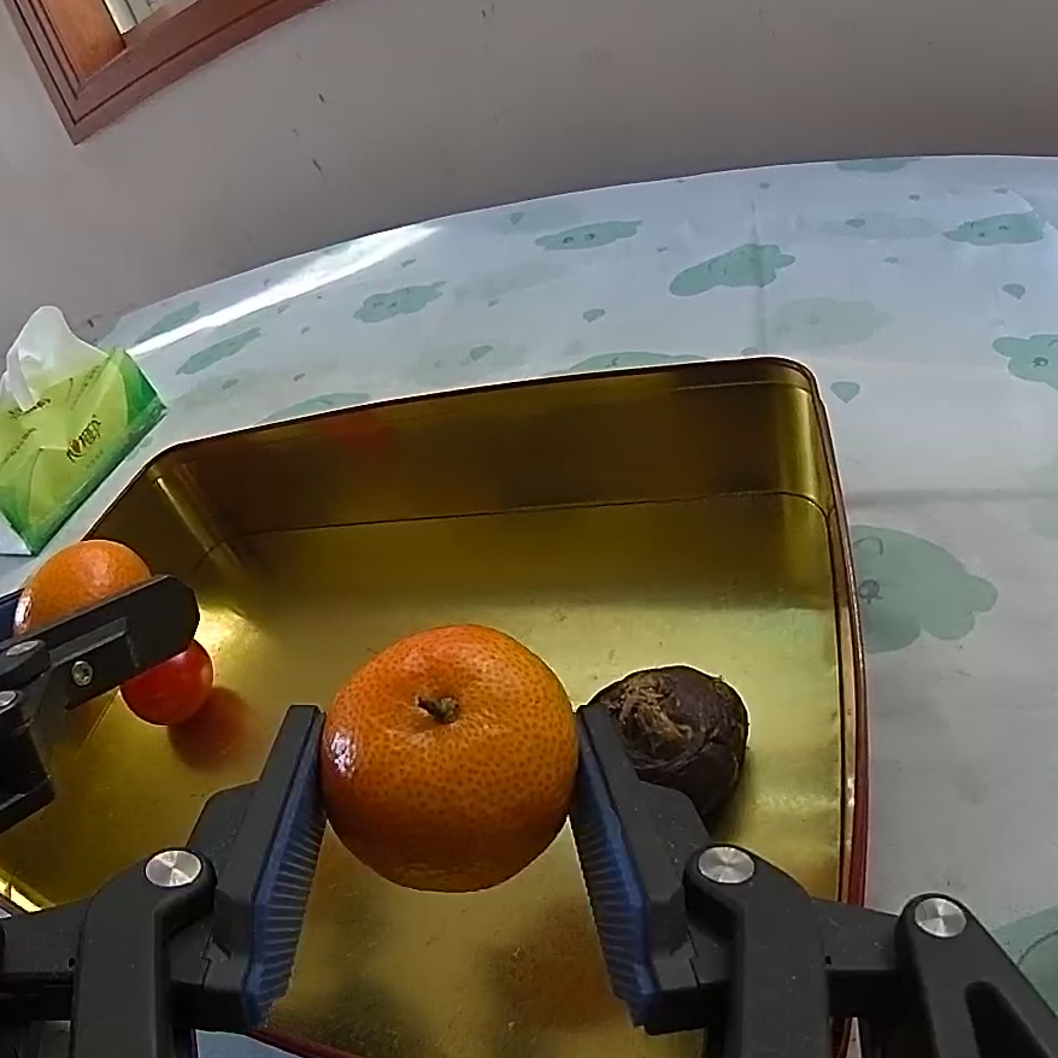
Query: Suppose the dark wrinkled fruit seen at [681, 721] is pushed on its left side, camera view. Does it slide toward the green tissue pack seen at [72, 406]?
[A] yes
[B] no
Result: B
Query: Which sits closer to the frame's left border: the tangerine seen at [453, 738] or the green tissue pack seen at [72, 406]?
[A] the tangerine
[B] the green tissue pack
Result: B
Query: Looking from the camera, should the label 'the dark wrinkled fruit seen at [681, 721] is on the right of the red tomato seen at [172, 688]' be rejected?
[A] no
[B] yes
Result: A
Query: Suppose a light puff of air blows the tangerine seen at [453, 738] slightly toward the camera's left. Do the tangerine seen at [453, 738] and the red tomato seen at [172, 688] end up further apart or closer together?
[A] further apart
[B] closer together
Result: B
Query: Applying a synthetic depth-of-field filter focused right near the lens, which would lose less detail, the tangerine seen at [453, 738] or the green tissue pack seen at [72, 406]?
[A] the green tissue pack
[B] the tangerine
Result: B
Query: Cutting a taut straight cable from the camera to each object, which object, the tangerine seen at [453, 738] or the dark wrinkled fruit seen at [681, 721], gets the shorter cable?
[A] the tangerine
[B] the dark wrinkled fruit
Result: A
